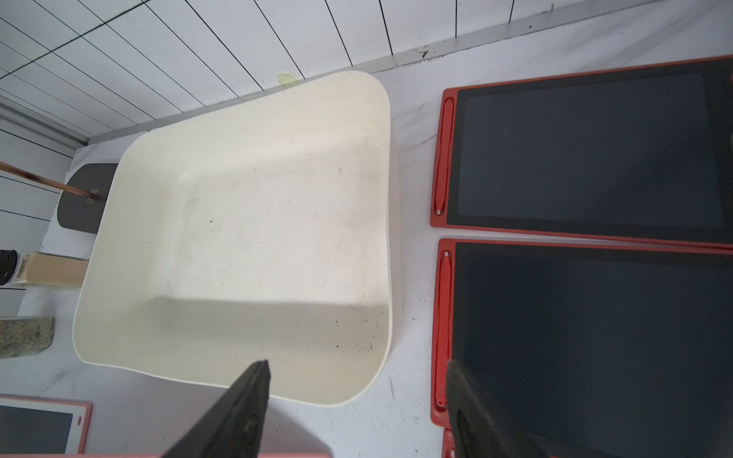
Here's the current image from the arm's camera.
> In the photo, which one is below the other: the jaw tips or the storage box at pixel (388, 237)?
The jaw tips
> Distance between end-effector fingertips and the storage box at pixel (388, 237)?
About 98 mm
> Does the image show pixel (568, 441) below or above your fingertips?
Below
